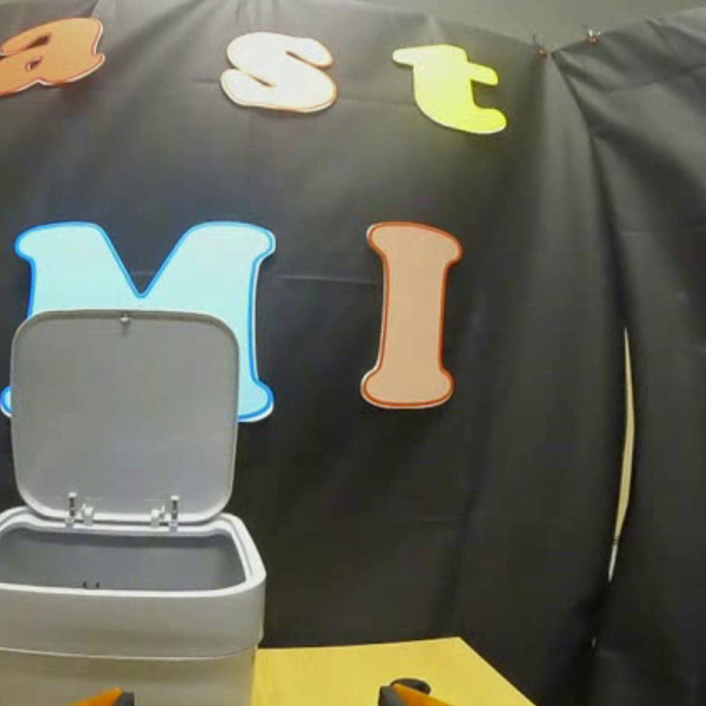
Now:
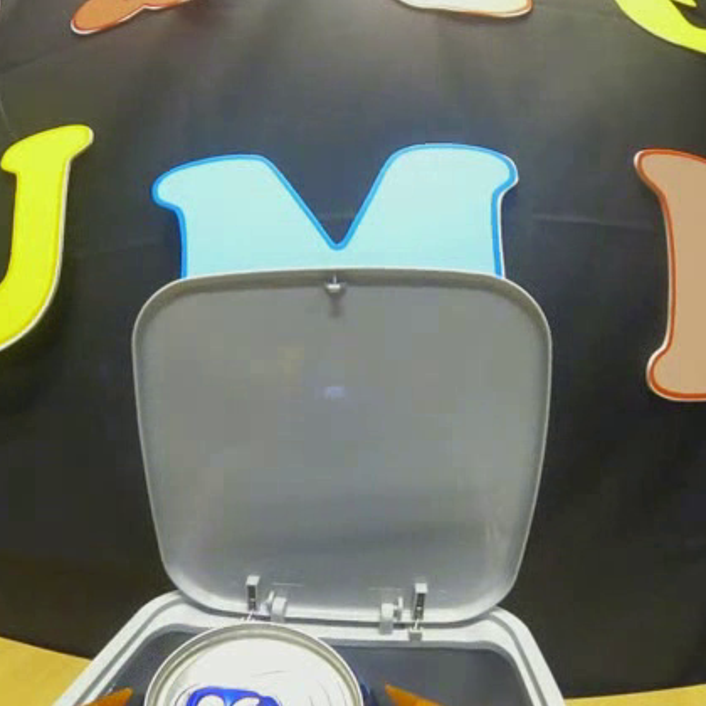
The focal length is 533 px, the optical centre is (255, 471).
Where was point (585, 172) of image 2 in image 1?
[330, 241]
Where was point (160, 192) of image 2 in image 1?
[21, 245]
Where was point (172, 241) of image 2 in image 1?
[24, 283]
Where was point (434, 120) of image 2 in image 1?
[230, 197]
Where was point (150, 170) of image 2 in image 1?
[16, 226]
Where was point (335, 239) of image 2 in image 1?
[139, 290]
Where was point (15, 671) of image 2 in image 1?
out of view
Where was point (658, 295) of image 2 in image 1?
[372, 332]
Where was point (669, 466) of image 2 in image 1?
[385, 455]
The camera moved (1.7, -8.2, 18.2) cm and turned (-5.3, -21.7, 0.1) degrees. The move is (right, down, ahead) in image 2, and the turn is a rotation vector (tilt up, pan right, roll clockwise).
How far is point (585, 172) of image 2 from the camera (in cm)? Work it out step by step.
Match in image 1: (330, 241)
Lens distortion: too large to triangulate
Depth: about 34.9 cm
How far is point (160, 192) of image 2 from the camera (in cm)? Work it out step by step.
Match in image 1: (21, 245)
Lens distortion: too large to triangulate
Depth: about 45.1 cm
